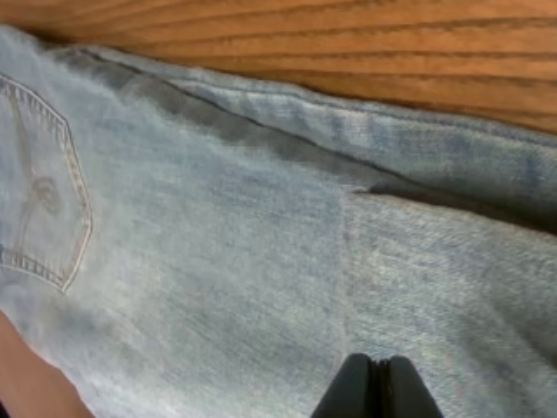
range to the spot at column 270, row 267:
22.1 cm
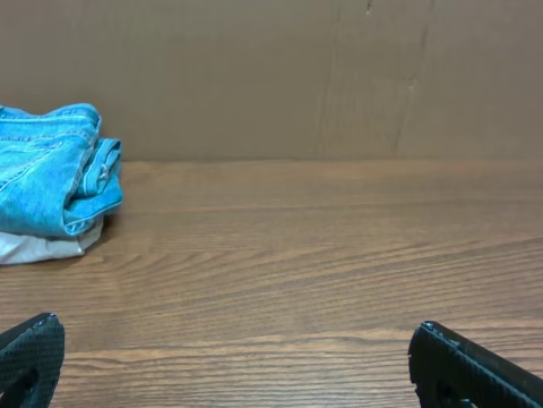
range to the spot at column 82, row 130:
44.1 cm
